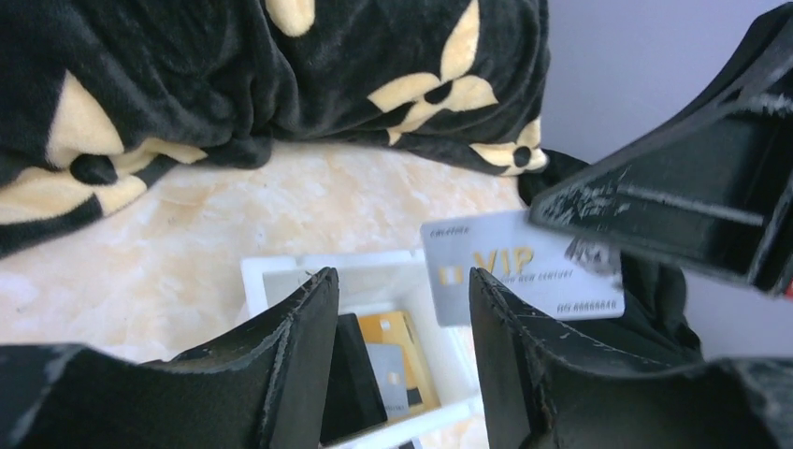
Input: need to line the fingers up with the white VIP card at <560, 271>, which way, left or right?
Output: Looks like right.
